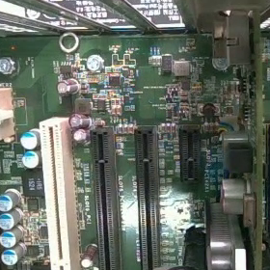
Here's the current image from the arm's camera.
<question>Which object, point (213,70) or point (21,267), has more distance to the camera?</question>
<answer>point (21,267)</answer>
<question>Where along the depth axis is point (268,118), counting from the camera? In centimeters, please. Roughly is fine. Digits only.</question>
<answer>17</answer>
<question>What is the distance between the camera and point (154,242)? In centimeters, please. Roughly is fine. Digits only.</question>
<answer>19</answer>
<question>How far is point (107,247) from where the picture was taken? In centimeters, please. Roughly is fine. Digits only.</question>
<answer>19</answer>
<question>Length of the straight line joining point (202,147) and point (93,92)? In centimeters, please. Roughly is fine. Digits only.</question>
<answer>6</answer>
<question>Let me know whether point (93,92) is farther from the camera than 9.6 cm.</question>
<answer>yes</answer>
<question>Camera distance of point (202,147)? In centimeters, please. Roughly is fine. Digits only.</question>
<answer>18</answer>
